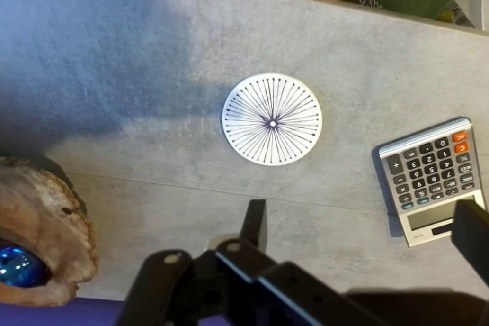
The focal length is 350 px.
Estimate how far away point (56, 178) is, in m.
0.344
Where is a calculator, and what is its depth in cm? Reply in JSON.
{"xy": [428, 159], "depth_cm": 38.5}
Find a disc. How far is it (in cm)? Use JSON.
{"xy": [272, 113], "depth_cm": 35.9}
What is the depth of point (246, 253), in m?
0.112
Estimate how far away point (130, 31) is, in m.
0.318
